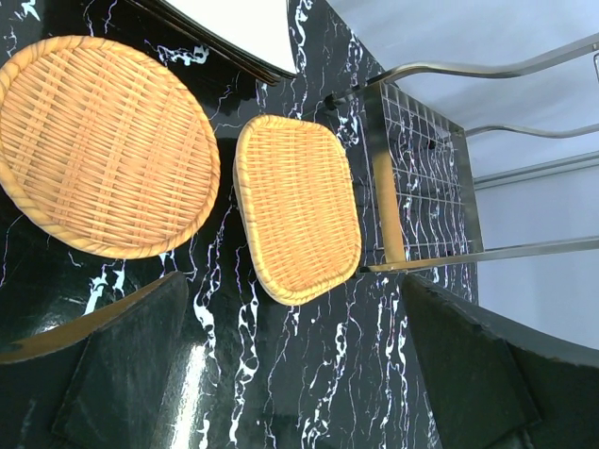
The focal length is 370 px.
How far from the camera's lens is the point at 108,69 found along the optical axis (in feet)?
0.948

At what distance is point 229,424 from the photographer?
350 millimetres

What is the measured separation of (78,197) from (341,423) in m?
0.405

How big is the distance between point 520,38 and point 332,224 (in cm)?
47.7

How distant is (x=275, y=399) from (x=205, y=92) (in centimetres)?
33.9

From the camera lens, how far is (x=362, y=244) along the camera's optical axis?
22.33 inches

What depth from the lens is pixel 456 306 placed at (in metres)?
0.100

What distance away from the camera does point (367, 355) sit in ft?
1.755

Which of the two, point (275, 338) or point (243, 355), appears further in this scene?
point (275, 338)

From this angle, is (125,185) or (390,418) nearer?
(125,185)

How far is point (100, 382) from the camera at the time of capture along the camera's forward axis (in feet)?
0.267

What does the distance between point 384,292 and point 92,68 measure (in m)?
0.489

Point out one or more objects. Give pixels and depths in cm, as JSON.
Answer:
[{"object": "round woven plate", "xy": [102, 149], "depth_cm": 28.2}]

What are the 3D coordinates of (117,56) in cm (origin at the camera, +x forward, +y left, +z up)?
(29.4, 14.6, 13.5)

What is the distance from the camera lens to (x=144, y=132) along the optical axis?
31.0 cm

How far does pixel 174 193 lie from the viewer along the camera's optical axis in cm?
32.0

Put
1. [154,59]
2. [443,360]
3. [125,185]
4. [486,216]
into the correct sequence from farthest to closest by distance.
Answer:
[486,216] → [154,59] → [125,185] → [443,360]

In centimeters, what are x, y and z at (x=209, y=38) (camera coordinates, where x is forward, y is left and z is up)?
(34.6, 8.4, 17.5)
